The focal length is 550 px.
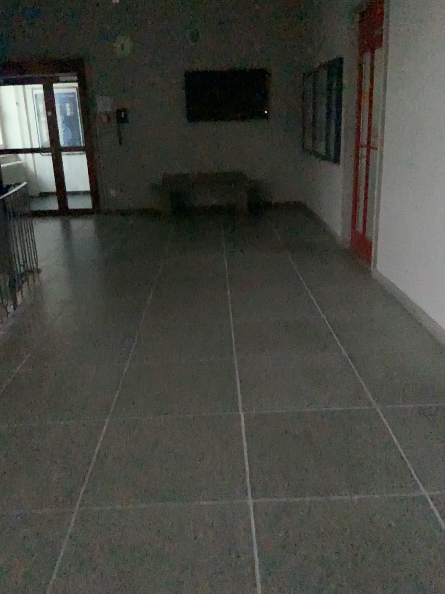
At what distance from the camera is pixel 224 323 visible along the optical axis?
13.3ft

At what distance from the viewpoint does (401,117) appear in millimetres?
4222

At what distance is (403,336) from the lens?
3.68 m

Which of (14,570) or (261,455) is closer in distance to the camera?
(14,570)

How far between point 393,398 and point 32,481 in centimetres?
181

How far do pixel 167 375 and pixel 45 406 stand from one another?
0.71 meters

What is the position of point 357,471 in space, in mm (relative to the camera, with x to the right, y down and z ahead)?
(567, 733, 2342)

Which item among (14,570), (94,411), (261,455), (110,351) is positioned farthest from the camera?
(110,351)

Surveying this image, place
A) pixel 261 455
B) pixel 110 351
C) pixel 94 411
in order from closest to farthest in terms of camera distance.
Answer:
pixel 261 455 → pixel 94 411 → pixel 110 351

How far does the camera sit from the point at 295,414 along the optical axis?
2.81m

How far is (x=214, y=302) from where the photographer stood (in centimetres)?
450

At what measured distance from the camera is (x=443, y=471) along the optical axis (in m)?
2.32

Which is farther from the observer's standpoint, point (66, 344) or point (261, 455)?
point (66, 344)

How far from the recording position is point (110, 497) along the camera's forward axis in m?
2.25

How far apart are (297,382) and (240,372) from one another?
356 millimetres

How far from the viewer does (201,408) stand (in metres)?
2.90

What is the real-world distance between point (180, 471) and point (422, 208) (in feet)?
8.35

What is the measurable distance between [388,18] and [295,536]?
4.13 meters

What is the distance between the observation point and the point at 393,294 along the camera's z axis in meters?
4.46

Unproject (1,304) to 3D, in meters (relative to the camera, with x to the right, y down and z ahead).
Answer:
(-1.66, 0.06, 4.16)

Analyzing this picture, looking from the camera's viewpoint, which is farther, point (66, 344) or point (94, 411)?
point (66, 344)

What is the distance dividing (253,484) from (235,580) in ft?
1.65

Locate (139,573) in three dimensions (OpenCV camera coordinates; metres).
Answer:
(-0.28, 0.93, 1.87)
